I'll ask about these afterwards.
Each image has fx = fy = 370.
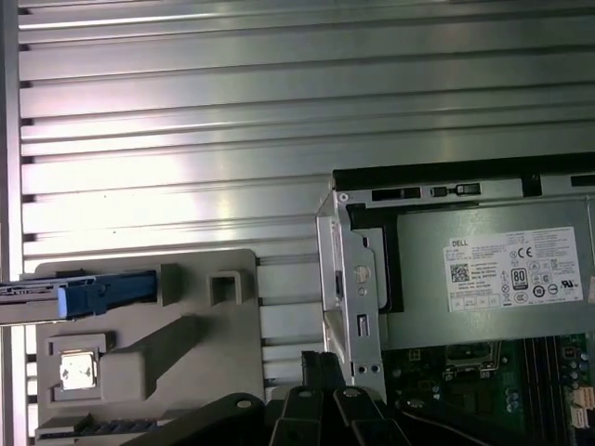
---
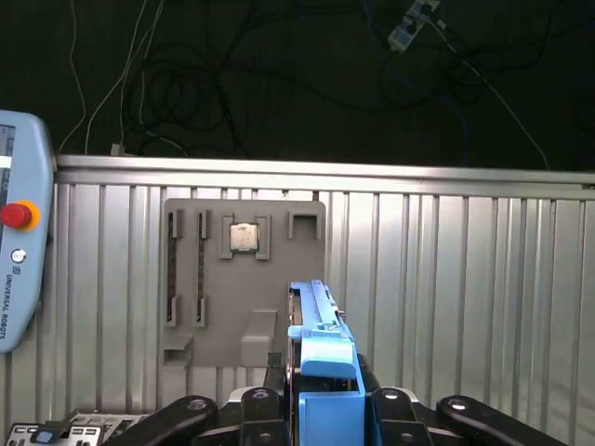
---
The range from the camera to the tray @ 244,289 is 47.4 centimeters.
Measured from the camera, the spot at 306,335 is 13.8 centimeters away.
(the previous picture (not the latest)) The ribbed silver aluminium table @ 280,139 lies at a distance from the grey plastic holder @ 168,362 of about 22.9 centimeters.
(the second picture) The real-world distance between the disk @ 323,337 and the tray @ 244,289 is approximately 35.0 centimeters.
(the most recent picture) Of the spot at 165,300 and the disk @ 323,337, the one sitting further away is the spot at 165,300.
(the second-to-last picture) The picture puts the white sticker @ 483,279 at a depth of 20.8 centimeters.
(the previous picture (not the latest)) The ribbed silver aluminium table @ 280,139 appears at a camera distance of 37.4 centimeters.
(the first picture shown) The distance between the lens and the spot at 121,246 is 36.6 centimeters.
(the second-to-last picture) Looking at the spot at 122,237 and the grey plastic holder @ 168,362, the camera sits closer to the grey plastic holder @ 168,362.
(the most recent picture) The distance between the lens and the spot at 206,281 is 47.3 centimeters.
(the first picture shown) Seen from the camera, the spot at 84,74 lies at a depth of 37.7 centimeters.
